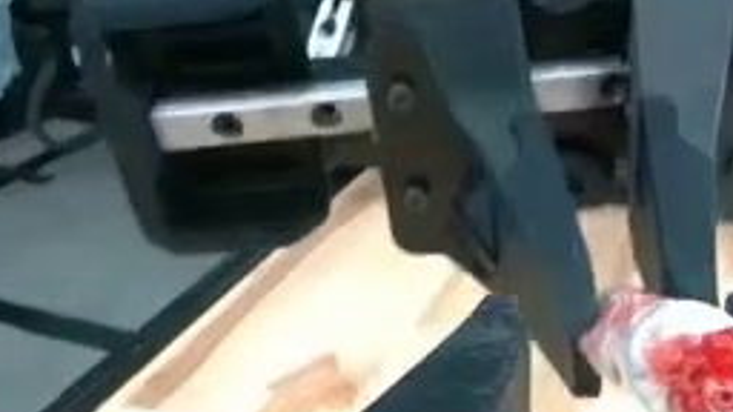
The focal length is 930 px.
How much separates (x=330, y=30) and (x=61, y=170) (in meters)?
2.293

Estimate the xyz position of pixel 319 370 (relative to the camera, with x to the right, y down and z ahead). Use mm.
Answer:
(-18, 71, 419)

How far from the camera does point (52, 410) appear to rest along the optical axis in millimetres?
414

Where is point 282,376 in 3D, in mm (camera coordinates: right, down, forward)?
(-34, 73, 420)

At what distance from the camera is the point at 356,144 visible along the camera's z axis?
0.682 feet

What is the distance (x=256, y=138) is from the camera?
7.89 inches

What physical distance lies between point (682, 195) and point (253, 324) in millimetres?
334

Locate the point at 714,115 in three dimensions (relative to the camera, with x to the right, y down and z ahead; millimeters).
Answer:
(59, -15, 151)

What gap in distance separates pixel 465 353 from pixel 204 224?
0.433 ft

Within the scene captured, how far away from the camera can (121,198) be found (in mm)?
2506

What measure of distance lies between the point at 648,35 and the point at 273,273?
0.355 metres

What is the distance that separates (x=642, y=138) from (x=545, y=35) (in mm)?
44

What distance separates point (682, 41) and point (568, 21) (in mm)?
32

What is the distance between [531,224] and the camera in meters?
0.144

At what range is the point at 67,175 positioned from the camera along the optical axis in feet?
8.746

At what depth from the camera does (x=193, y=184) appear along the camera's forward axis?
0.712 ft

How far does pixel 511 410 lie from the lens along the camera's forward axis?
0.080 m

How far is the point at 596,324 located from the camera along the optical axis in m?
0.128
